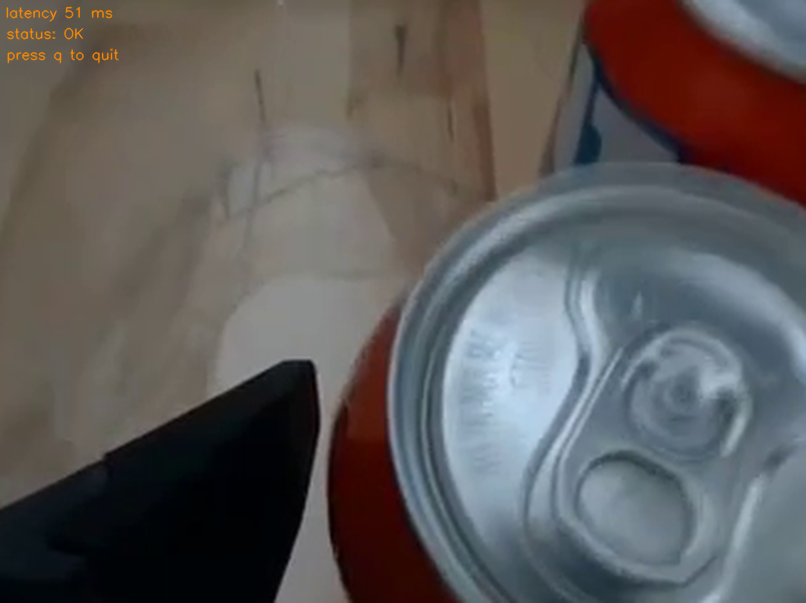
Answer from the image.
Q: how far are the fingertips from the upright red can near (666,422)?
I'd put it at 37 mm.

